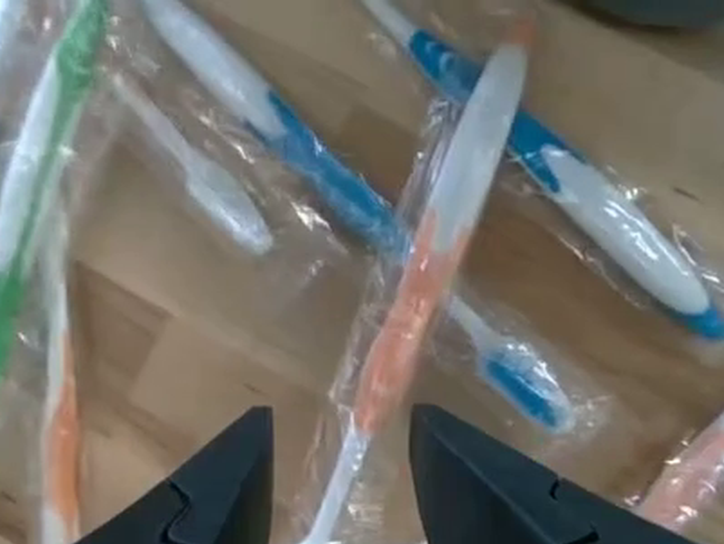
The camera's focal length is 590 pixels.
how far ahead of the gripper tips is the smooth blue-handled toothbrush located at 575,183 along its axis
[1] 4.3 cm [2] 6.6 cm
2

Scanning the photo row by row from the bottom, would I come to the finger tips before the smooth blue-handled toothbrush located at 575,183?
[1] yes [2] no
1

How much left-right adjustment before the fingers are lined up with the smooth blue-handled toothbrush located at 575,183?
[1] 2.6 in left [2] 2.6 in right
2

